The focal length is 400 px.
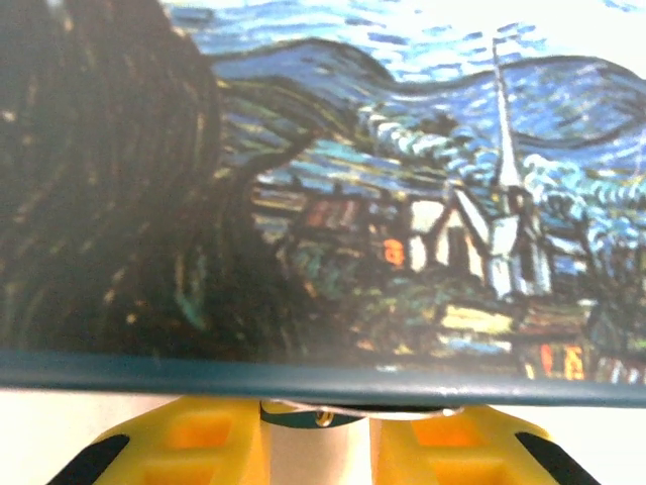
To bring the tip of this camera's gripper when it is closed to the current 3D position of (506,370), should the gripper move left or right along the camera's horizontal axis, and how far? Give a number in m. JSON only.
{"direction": "right", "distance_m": 0.023}

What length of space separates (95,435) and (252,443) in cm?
5.5

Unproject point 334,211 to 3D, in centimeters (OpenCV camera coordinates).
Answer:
(0.2, -0.4, 5.2)

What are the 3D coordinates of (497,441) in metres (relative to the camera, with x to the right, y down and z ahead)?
(0.028, 0.031, 0.061)

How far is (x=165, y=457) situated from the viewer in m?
0.058

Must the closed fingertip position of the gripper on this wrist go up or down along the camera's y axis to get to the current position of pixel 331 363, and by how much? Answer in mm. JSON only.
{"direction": "up", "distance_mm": 20}

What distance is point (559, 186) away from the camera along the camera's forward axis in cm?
5.5

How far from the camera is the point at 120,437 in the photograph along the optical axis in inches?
2.47

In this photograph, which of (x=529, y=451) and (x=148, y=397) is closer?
(x=529, y=451)

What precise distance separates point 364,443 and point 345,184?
0.084 metres

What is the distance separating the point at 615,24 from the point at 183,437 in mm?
98

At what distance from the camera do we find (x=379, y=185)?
0.053m

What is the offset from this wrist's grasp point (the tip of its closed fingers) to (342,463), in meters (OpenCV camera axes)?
(0.006, 0.023, 0.012)

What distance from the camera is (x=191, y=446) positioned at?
0.071 m

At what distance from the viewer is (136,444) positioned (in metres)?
0.061

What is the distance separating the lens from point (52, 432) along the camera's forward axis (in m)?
0.091

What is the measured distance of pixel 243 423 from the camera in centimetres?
6.7

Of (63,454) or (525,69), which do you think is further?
(63,454)

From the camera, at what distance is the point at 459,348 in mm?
50

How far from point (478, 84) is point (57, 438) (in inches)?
4.43

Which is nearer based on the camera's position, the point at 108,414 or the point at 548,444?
the point at 548,444

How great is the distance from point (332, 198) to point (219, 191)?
15 mm

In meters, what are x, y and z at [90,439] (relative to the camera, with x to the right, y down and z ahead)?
(-0.053, 0.046, 0.092)

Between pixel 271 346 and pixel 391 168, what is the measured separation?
1.10 inches

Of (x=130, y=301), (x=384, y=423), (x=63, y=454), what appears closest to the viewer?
(x=130, y=301)

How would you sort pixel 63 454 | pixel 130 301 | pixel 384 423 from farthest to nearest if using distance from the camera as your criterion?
pixel 63 454, pixel 384 423, pixel 130 301

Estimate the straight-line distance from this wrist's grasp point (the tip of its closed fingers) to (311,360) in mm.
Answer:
47
